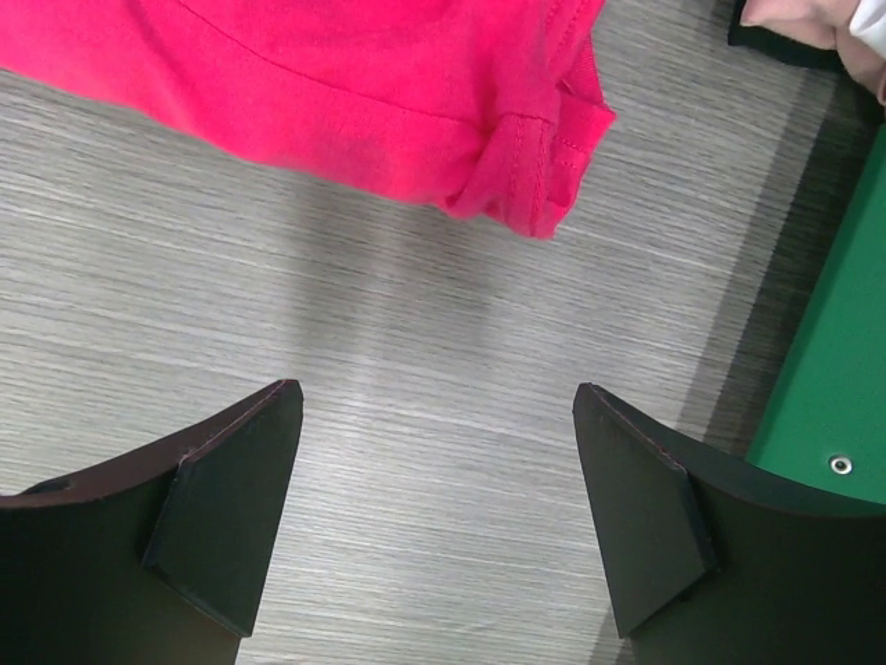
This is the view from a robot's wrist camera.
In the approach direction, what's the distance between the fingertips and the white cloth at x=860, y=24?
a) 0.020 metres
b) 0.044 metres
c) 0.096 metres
c) 0.096 metres
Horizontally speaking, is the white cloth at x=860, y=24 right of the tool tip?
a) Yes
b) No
a) Yes
